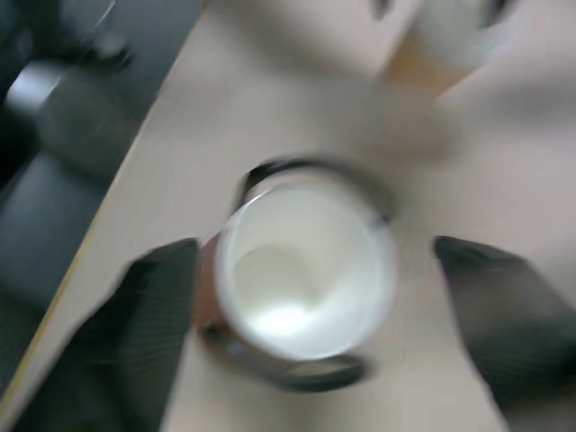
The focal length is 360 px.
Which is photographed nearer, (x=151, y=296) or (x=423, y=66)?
(x=151, y=296)

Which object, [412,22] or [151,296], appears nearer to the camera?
[151,296]

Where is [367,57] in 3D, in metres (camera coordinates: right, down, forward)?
(0.080, -0.150, 0.334)

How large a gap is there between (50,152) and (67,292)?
19.0 centimetres

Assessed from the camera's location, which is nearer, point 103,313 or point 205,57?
point 103,313

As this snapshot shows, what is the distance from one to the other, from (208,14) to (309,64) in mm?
99

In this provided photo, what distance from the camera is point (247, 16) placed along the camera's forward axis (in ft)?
1.045

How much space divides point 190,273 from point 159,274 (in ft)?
0.071

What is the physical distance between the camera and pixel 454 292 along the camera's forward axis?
0.291 ft

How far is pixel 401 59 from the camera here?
11.61 inches

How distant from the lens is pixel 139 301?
0.064m

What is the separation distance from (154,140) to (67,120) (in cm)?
14.8

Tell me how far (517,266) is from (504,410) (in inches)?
1.17

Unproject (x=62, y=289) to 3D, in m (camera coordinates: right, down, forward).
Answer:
(-0.141, 0.047, 0.225)

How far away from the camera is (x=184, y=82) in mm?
285

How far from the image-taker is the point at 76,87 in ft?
1.153

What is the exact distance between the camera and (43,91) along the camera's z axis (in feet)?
1.075

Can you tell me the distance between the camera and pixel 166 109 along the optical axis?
274 millimetres

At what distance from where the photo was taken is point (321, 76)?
0.315 meters

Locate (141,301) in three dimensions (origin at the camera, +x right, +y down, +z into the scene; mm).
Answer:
(-26, 16, 65)

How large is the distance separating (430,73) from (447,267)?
0.788 feet
